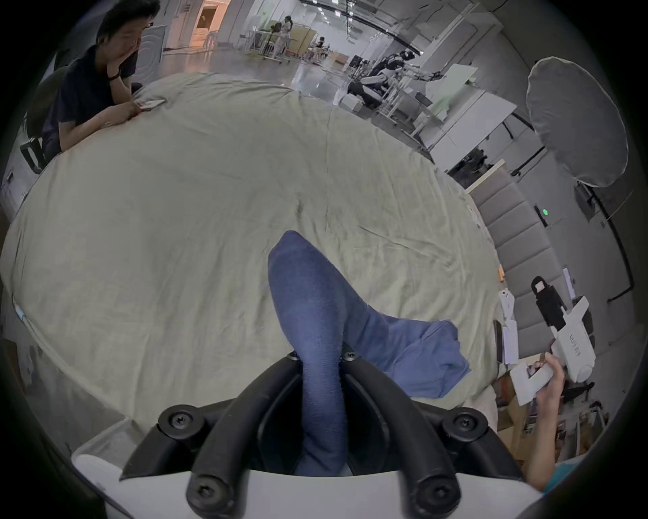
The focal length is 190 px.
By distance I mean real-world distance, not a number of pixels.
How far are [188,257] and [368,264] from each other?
0.293 meters

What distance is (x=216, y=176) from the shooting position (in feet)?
0.945

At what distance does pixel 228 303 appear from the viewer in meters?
0.219

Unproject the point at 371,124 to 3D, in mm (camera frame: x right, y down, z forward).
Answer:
(236, -676, 786)

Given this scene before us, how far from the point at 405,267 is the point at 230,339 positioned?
1.156ft

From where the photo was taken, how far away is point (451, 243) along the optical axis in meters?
0.555

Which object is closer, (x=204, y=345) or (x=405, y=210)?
(x=204, y=345)

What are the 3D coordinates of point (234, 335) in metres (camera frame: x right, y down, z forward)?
(-0.109, 0.091, 0.207)

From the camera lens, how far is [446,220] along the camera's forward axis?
24.30 inches

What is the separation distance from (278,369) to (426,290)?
403mm

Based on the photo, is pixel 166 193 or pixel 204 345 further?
pixel 166 193

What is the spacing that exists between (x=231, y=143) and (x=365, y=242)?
0.360m

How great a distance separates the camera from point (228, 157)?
1.047 feet

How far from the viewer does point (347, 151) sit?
1.693 ft

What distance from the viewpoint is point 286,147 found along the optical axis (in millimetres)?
404

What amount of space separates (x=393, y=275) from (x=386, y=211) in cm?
17.6

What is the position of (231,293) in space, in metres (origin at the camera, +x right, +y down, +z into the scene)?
(-0.119, 0.042, 0.226)

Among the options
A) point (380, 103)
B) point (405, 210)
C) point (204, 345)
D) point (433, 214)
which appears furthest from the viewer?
point (380, 103)

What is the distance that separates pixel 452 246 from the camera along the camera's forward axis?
55.2 cm

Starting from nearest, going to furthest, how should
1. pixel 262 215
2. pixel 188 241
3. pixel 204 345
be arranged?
pixel 204 345 < pixel 188 241 < pixel 262 215

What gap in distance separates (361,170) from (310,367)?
52.1cm

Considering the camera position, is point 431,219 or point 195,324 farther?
point 431,219

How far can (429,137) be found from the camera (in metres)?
2.875
